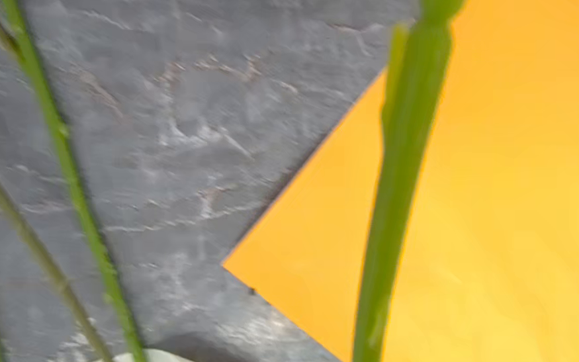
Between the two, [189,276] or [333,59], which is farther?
[189,276]

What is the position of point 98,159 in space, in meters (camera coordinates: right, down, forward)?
(-0.076, -0.008, 0.196)

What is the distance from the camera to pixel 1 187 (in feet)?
0.673

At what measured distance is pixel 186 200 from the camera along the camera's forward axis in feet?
0.644

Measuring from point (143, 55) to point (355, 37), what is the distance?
82mm

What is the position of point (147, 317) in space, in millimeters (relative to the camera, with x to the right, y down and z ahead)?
(-64, 59, 215)

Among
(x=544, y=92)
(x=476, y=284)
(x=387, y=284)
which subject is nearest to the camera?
(x=387, y=284)

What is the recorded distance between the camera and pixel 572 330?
0.189m

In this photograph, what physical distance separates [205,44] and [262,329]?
0.119 m

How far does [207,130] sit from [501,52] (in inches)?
4.67

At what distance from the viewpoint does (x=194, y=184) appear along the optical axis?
194 millimetres

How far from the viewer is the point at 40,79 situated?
186 millimetres

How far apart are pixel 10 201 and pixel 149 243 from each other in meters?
0.059

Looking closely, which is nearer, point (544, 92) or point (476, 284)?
point (544, 92)

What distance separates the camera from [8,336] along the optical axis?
8.90 inches

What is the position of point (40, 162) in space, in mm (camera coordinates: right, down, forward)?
(-100, -7, 200)

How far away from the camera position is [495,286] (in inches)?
7.42

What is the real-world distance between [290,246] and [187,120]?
6.4 centimetres

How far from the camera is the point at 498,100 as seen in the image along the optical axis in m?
0.168

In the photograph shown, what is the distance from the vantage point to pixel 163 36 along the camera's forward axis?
0.589 ft

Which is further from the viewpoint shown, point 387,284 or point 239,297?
point 239,297

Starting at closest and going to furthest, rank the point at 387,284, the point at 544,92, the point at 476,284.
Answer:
the point at 387,284 < the point at 544,92 < the point at 476,284

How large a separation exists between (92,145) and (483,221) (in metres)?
0.165
